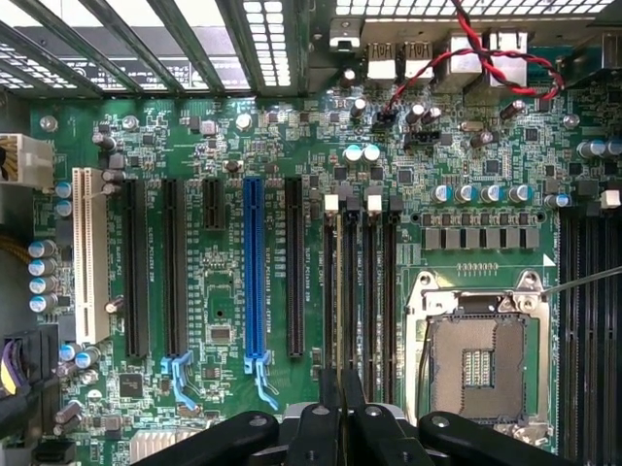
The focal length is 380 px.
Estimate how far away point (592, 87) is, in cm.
19.9
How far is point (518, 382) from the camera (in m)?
0.201
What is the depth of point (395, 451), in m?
0.086
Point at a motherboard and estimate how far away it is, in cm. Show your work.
Pixel: (234, 248)
Edge pixels: (33, 282), (559, 265)
Span in the image = √((559 − 33)² + (282 − 265)²) = 526 px
True span ≈ 27.1 cm
Depth = focal length × true span / span in the image = 380 × 27.1 / 526 = 19.6 cm
